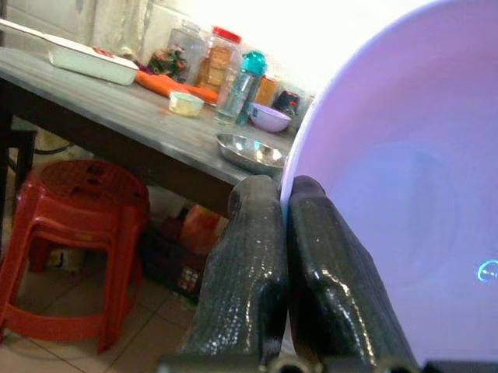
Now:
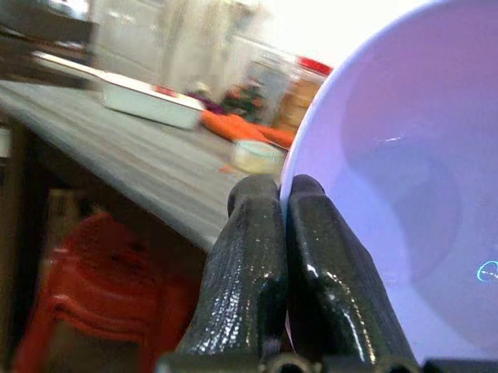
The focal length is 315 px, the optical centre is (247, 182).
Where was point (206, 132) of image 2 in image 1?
[140, 87]
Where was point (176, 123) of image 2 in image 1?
[116, 80]
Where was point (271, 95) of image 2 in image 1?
[192, 58]
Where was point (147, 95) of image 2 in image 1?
[90, 56]
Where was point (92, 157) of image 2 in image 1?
[69, 100]
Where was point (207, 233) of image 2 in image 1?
[160, 140]
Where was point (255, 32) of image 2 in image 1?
[173, 1]
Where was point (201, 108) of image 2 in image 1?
[138, 68]
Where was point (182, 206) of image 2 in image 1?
[140, 127]
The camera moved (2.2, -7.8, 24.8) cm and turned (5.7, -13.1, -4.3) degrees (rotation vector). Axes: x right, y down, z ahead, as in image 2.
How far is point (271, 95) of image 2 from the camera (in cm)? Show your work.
Same point in image 1: (192, 58)
Lens distortion: small
Corrected for the turn = (192, 58) rotated by (-5.7, 13.1, 4.3) degrees = (273, 93)
Parallax in x = 273 - 271 = 2 px, too small to triangulate
Depth: about 93.5 cm
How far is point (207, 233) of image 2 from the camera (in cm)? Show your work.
Same point in image 1: (160, 140)
Lens distortion: small
Corrected for the turn = (160, 140) rotated by (-5.7, 13.1, 4.3) degrees = (237, 169)
Parallax in y = 169 - 233 = -64 px
Pixels from centre = 169 - 182 = -13 px
Depth = (focal length * move down - pixels from centre * move ahead) / parallax = (315 * (-7.8) - (-13) * 24.8) / (-64) = (-2457 - (-322.4)) / (-64) = -2134.6 / (-64) = 33.4 cm
